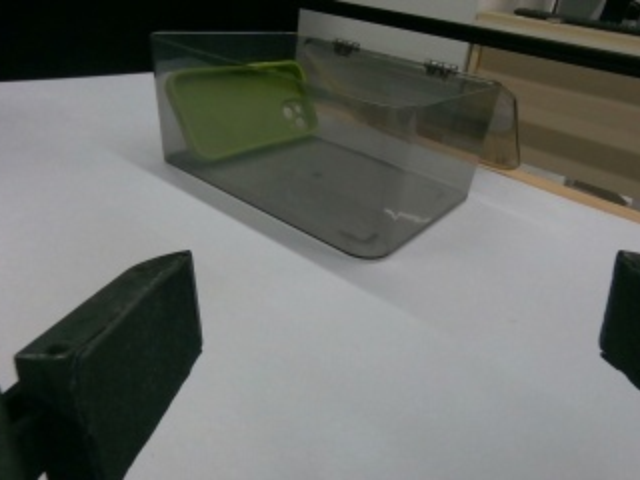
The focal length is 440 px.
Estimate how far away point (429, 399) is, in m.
0.192
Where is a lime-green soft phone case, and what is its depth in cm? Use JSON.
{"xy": [243, 105], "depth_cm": 28.6}
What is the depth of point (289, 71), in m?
0.441
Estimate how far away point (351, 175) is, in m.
0.254
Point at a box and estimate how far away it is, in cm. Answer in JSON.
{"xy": [337, 133], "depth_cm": 24.9}
